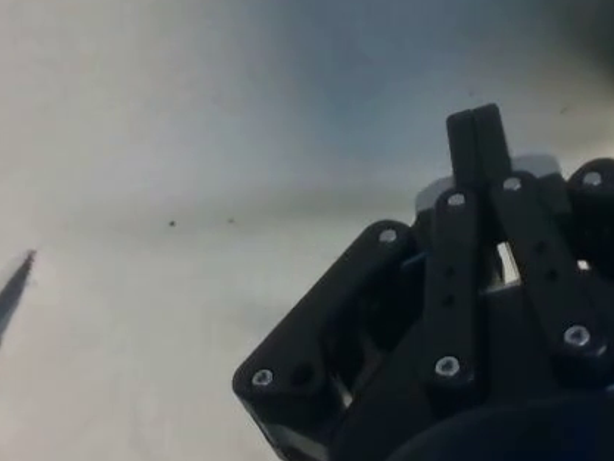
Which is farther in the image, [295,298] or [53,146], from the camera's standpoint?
[295,298]

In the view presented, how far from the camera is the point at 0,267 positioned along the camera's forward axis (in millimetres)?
455

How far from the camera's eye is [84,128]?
1.459 feet

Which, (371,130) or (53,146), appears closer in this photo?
(53,146)

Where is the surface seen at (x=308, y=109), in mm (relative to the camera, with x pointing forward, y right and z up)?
(493, 1, 66)

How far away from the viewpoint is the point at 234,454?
572 mm

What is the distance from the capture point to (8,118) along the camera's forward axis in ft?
1.404

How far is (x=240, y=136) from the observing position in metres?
0.482

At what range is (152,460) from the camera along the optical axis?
54.6cm

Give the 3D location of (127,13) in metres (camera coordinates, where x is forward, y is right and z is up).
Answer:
(0.432, -0.083, 0.100)

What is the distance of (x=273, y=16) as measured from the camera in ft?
1.519

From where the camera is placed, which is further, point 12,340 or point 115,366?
point 115,366

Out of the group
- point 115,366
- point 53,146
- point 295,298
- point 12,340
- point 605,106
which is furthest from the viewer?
point 605,106

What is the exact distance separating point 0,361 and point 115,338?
0.059 meters

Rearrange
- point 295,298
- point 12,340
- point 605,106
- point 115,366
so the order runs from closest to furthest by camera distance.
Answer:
point 12,340 < point 115,366 < point 295,298 < point 605,106

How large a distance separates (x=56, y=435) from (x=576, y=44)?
38.7 cm

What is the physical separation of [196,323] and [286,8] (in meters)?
0.183

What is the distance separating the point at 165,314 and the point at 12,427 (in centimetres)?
10.0

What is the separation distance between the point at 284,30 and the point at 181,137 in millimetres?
76

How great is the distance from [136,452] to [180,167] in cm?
18.1

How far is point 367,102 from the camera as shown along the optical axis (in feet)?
1.666

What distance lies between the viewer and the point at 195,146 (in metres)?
0.473

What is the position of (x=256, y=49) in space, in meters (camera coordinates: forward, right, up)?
(0.466, -0.025, 0.092)
